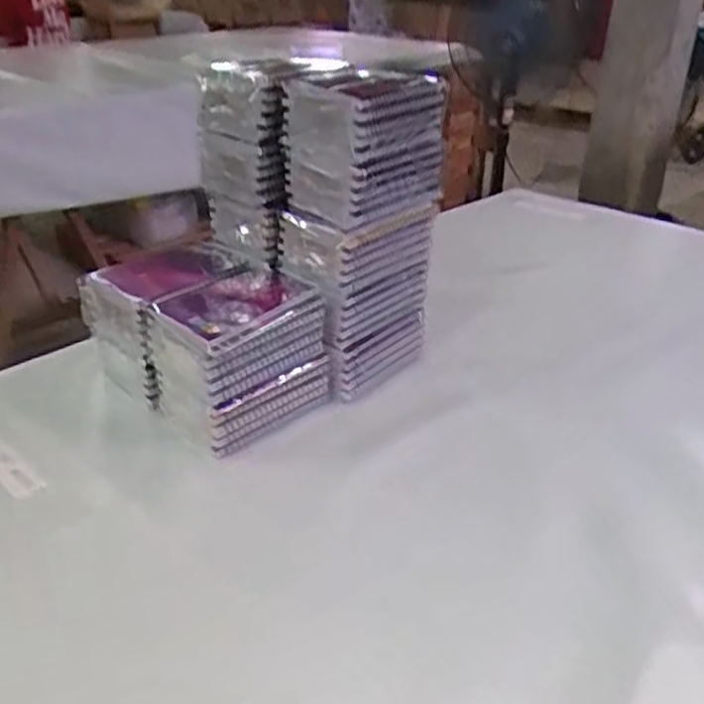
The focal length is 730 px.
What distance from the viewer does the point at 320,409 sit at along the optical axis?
2.334 feet

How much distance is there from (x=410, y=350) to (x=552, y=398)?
0.17 m

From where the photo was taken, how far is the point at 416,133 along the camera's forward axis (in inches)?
26.68

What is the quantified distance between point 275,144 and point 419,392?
0.28 metres

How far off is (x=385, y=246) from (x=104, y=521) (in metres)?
0.35

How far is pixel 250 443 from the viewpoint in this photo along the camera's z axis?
0.66 metres

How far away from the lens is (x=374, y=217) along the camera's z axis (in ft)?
2.24

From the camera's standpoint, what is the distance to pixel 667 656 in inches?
18.61

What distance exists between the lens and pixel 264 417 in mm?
668

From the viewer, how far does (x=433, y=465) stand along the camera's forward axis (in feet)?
2.08

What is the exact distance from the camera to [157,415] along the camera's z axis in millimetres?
696

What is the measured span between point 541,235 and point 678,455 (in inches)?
29.42

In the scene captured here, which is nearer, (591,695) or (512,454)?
(591,695)

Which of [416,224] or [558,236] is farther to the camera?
[558,236]

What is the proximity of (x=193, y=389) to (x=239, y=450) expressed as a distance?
73mm

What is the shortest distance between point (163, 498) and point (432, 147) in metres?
0.41

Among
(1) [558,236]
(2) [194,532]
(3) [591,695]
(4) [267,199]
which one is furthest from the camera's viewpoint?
(1) [558,236]

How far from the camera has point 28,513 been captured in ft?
2.00

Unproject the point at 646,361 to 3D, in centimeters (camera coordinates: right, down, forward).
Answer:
(30.7, 1.0, 76.3)

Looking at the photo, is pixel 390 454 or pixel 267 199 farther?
pixel 267 199

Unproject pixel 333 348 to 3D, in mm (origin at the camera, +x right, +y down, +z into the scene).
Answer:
(-18, -3, 704)

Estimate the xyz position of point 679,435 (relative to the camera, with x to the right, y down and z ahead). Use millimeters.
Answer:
(290, 74, 648)

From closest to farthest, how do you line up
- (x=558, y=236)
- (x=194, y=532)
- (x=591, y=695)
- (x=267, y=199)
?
1. (x=591, y=695)
2. (x=194, y=532)
3. (x=267, y=199)
4. (x=558, y=236)
